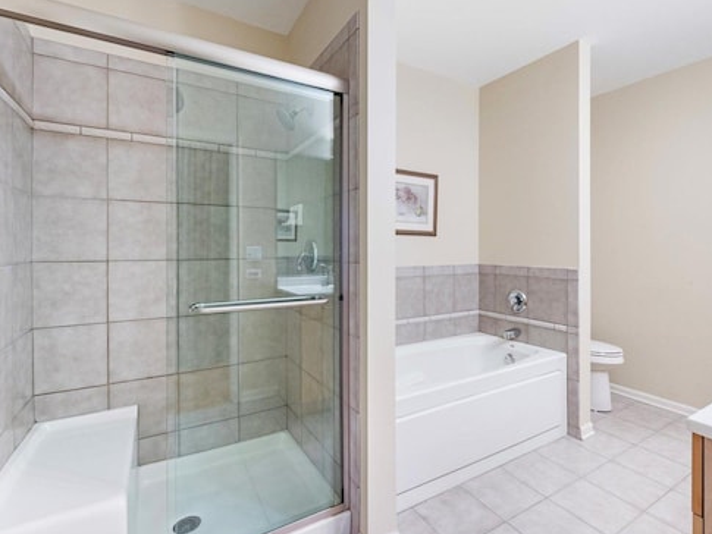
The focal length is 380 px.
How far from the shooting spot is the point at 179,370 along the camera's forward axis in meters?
1.73

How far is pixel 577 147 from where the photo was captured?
2295 millimetres

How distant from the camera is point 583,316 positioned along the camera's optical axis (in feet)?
7.70

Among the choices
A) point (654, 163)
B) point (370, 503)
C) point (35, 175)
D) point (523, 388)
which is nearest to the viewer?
point (370, 503)

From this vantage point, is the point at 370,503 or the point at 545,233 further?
the point at 545,233

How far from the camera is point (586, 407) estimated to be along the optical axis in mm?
2398

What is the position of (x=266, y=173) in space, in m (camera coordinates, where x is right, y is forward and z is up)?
(-0.40, 1.72, 0.43)

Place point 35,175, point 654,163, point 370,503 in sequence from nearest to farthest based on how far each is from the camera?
point 370,503 → point 35,175 → point 654,163

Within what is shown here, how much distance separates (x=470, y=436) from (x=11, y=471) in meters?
1.95

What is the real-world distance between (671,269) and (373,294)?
8.43ft

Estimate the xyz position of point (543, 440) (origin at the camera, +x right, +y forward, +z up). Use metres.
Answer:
(1.20, 2.33, -1.09)

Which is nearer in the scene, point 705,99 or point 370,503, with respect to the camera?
point 370,503

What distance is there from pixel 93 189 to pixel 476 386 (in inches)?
86.5

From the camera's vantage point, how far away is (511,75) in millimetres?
2759

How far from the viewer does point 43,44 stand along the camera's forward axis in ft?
5.87

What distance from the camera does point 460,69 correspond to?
109 inches

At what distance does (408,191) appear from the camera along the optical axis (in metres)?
2.77

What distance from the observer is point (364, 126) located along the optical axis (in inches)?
58.5

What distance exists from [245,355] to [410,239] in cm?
147

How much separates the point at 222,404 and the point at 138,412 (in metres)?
0.45

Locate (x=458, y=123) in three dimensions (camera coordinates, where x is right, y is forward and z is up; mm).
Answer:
(856, 2981, 1187)

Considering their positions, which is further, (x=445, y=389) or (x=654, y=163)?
(x=654, y=163)

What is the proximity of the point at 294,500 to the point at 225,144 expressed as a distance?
5.13 feet
